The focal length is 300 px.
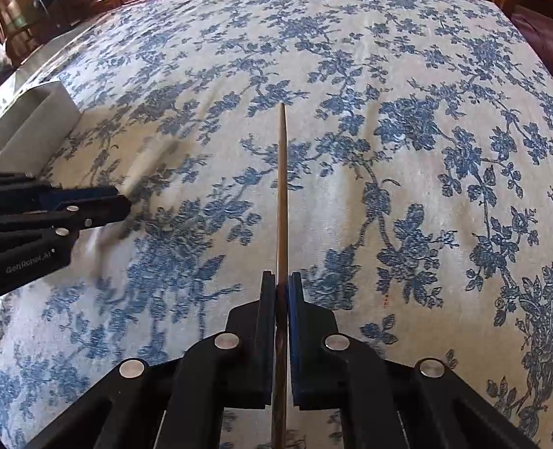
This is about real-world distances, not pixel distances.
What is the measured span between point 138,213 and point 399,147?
0.18 m

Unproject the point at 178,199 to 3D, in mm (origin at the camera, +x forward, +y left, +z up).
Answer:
(195, 66, 16)

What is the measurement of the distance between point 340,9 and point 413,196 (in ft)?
1.10

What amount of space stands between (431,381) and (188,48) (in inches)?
15.90

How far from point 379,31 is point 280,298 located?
1.087ft

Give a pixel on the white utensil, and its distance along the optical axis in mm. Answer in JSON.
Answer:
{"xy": [147, 163], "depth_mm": 221}

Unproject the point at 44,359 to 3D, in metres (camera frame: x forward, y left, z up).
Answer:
(0.144, 0.155, -0.093)

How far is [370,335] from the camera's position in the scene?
0.13 m

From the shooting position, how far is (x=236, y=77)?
0.27 meters

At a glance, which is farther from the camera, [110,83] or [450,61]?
[110,83]

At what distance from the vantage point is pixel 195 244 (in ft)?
0.57

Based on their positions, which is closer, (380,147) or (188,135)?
(380,147)

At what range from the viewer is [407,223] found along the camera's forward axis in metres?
0.16

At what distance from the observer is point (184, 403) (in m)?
0.06

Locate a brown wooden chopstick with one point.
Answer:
(281,181)

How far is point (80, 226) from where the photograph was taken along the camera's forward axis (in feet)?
0.47

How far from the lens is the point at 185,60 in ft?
1.02

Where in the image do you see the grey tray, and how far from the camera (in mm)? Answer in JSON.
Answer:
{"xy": [31, 120], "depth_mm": 223}

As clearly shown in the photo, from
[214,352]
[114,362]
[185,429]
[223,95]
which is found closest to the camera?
[185,429]

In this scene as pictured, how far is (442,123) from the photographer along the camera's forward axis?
0.20 metres
